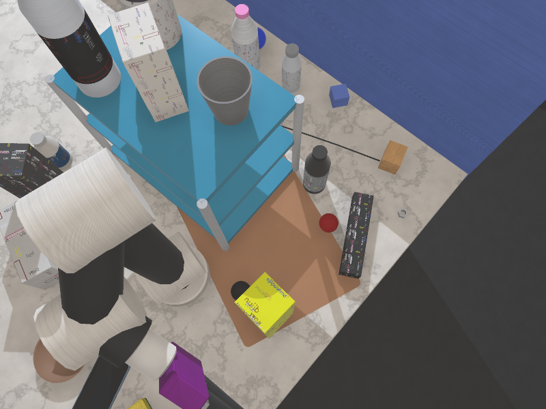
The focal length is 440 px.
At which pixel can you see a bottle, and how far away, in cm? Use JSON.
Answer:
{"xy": [52, 150], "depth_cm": 97.1}

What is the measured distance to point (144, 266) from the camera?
65.1 centimetres

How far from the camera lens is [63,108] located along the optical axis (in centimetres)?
110.3

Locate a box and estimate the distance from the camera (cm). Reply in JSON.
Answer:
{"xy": [147, 61], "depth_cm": 60.9}

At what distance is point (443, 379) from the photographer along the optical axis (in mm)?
1669

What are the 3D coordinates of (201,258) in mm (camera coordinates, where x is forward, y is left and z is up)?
(933, 152, -114)

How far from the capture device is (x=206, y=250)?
0.974 m

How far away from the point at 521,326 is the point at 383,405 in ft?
2.068

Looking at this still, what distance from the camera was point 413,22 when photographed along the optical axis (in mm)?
906

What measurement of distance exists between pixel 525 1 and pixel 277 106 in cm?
43.3

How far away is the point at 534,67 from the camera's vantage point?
0.786 metres

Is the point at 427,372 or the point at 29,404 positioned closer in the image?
the point at 29,404

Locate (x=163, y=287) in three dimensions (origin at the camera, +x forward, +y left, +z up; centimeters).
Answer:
(82.2, 20.5, -15.6)

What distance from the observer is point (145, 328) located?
1.987 ft

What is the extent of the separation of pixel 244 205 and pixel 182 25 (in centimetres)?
39.2

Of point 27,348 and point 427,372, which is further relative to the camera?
point 427,372

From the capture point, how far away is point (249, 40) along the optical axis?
3.297ft

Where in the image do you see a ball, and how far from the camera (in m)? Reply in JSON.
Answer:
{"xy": [328, 223], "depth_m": 0.945}

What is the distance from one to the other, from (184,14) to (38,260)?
29.10 inches

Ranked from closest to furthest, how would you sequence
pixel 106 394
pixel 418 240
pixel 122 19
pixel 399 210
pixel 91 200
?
pixel 91 200 < pixel 122 19 < pixel 106 394 < pixel 399 210 < pixel 418 240
